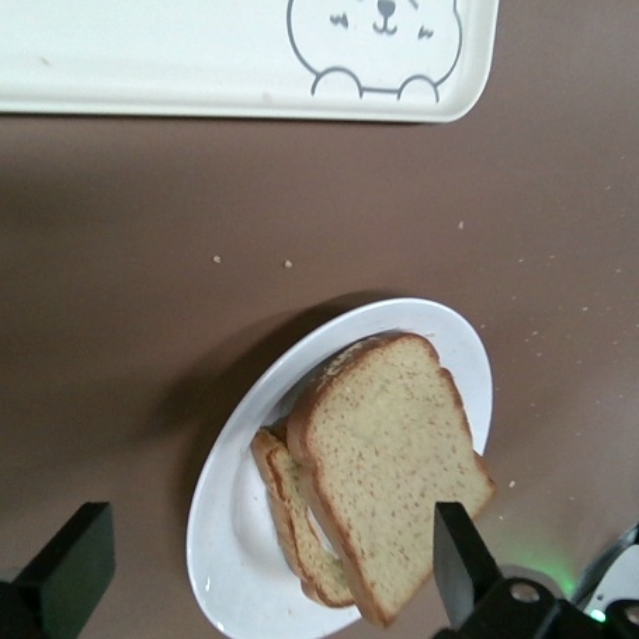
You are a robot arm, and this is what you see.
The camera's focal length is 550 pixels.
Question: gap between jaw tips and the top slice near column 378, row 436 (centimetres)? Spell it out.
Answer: Thirteen centimetres

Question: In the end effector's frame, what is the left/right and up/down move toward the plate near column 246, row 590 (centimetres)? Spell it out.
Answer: Left three centimetres / down eleven centimetres

